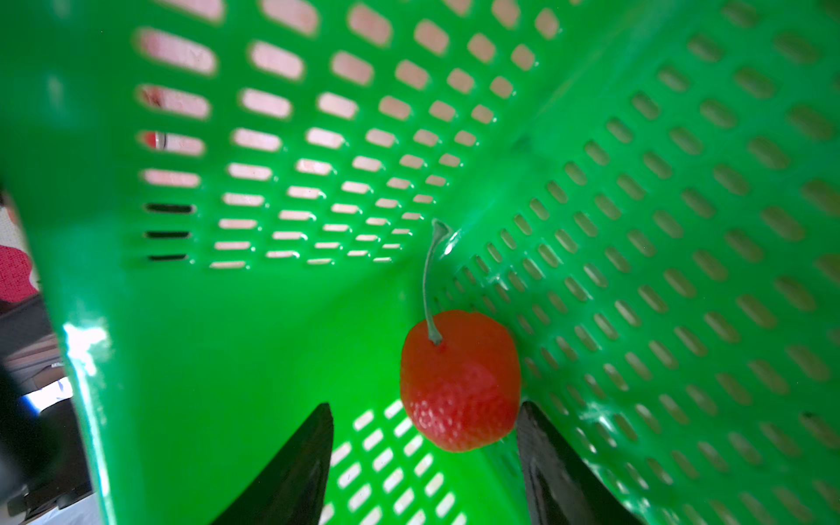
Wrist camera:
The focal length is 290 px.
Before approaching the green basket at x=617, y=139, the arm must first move 0.05 m right and 0.08 m up.
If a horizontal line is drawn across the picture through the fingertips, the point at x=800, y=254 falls above it.
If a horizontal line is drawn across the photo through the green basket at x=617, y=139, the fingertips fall below it.
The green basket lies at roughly 0.08 m from the camera.
